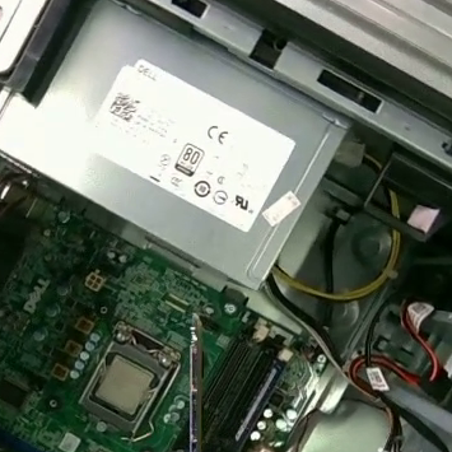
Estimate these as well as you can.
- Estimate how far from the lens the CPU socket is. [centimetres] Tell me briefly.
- 34.6 cm from the camera.
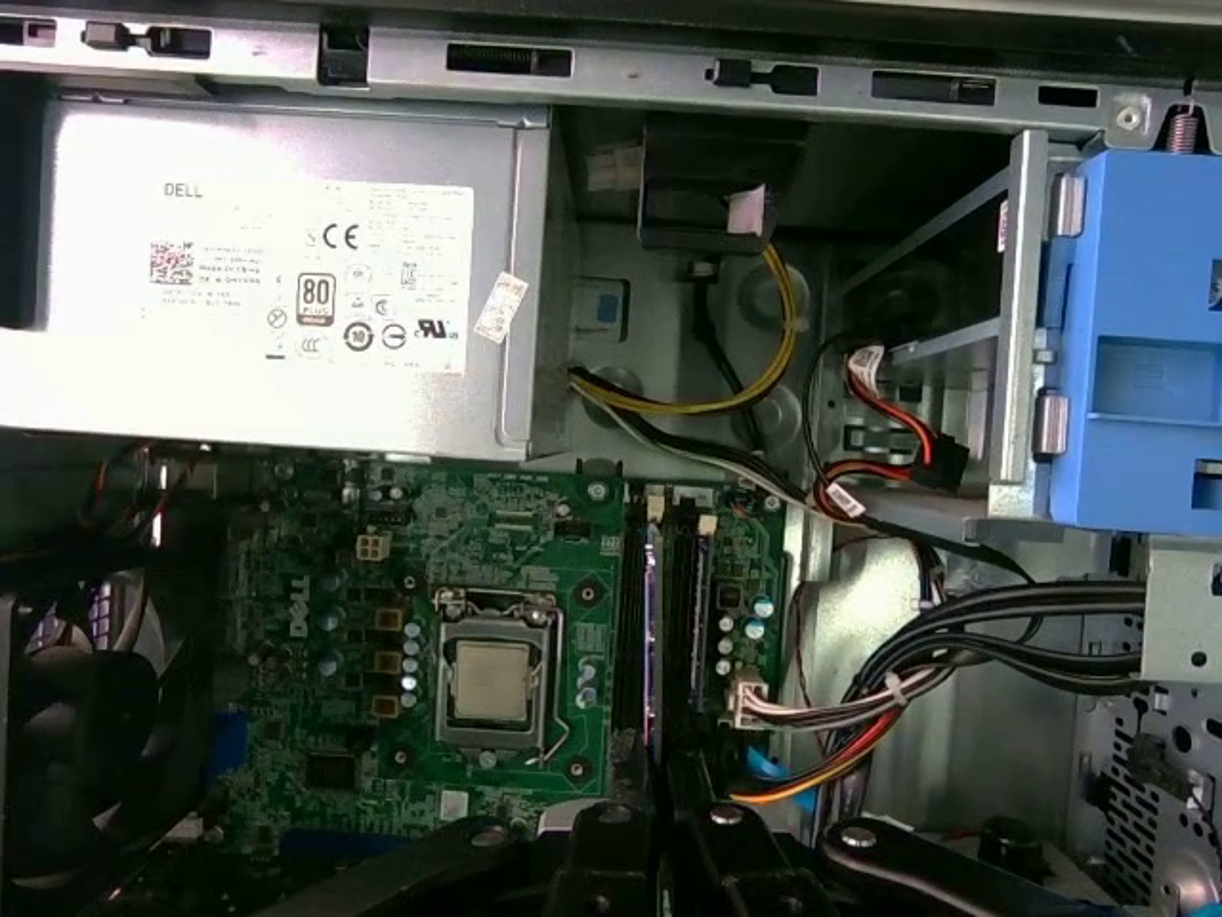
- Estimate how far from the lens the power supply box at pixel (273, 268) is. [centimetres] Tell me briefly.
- 17.3 cm from the camera.
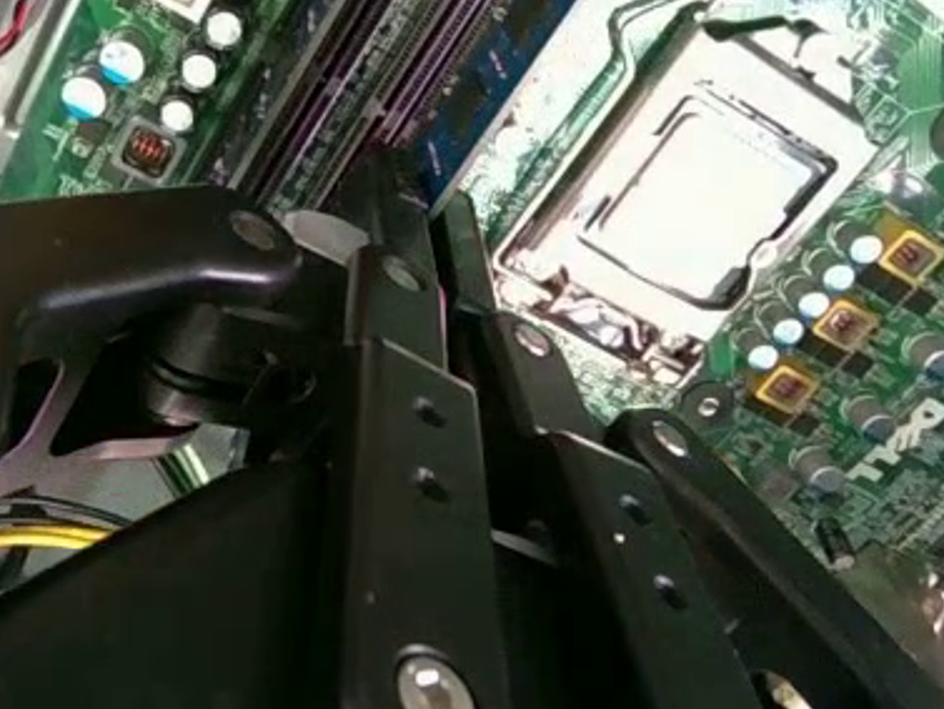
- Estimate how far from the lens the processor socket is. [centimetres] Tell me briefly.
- 18.4 cm from the camera.
